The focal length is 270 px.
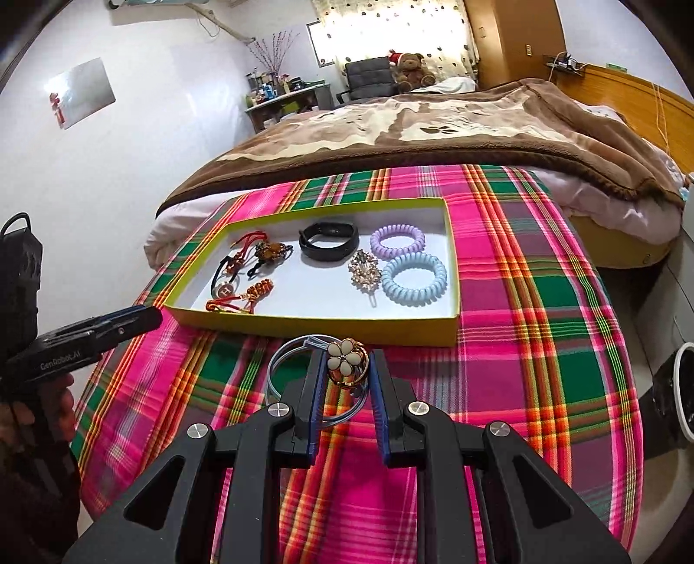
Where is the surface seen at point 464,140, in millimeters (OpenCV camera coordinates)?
(313, -395, 568)

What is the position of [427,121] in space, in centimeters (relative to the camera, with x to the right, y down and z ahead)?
(31.5, -65.4, 84.2)

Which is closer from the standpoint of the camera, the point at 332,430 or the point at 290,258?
the point at 332,430

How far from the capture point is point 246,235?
1.024 feet

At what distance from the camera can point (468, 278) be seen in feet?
0.677

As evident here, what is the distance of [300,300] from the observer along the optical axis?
0.769ft

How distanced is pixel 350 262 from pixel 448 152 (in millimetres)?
374

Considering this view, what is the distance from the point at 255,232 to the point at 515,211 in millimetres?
315

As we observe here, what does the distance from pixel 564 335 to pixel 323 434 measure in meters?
0.183

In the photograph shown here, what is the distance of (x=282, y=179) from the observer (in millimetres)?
584

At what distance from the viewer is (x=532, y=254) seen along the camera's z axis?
203 millimetres

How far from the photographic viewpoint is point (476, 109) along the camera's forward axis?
3.056ft

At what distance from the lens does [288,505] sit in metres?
0.118

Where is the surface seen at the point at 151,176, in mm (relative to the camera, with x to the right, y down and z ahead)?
(-1184, -702, 1201)

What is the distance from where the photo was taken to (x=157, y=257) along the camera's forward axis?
74.2 cm

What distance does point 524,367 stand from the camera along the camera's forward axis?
143mm

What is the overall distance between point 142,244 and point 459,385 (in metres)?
1.666

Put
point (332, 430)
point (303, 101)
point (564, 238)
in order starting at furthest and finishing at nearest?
point (303, 101) → point (564, 238) → point (332, 430)

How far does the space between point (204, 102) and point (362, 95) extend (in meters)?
1.348

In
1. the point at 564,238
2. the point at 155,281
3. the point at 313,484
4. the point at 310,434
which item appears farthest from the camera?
the point at 155,281

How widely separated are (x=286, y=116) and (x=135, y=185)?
1567mm

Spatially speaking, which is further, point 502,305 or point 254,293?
point 254,293

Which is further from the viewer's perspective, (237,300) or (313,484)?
(237,300)
